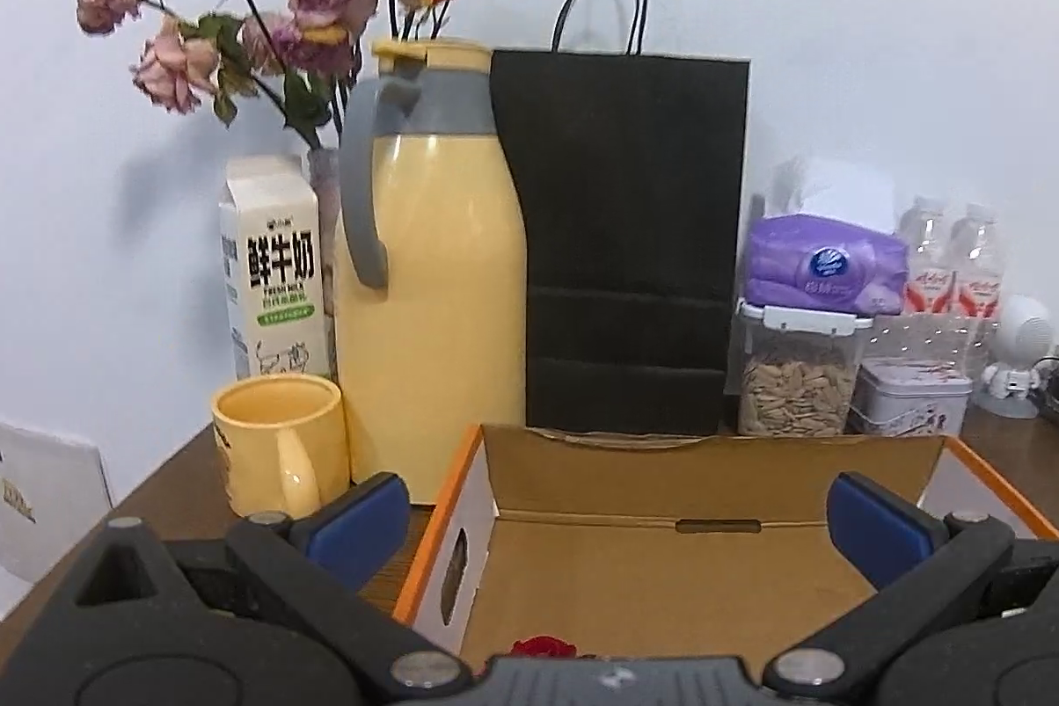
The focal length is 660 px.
The yellow thermos jug is roughly 13.0 centimetres across.
Comparing the yellow mug with the milk carton seen at 270,234, the object at greater depth is the milk carton.
Of the yellow thermos jug and the purple pouch, nearest the camera position is the yellow thermos jug.
